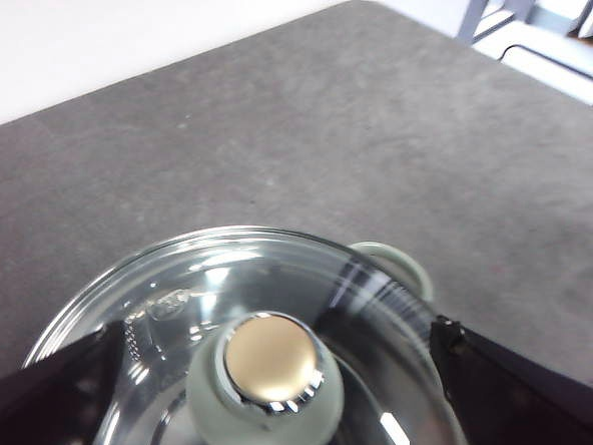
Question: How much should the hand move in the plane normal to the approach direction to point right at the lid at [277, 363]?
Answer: The sideways and vertical offset from the gripper's axis to the lid at [277, 363] is 1 mm left and 48 mm down.

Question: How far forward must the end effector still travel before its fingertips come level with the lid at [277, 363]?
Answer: Measured along the approach axis, the fingertips are short of the lid at [277, 363] by 52 mm.

